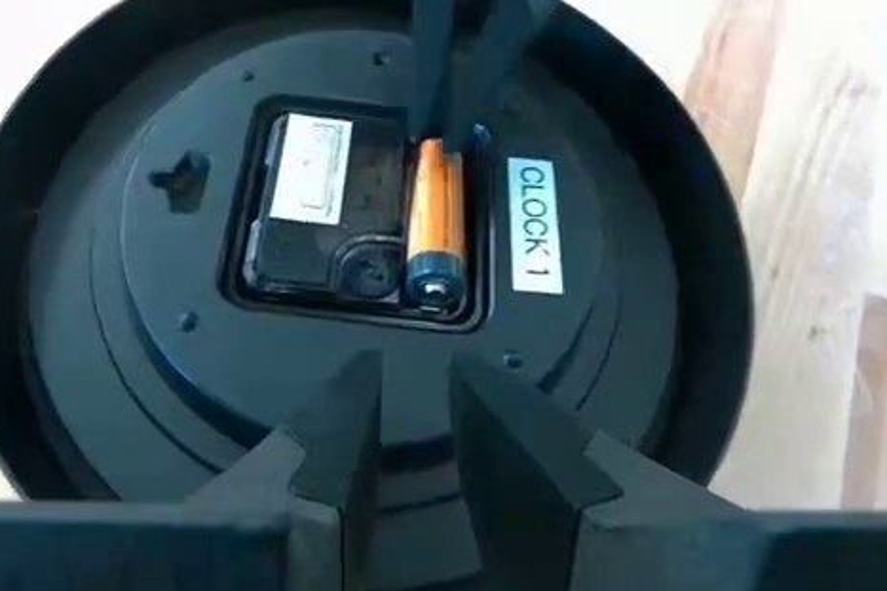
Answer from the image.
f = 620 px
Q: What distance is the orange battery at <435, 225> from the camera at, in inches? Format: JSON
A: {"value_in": 6.2}
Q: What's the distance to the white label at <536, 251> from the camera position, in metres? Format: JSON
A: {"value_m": 0.161}
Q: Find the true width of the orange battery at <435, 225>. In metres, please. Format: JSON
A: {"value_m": 0.014}
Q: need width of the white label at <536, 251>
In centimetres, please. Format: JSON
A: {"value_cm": 1.3}
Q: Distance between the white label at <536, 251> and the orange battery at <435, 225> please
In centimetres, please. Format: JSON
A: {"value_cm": 2.8}
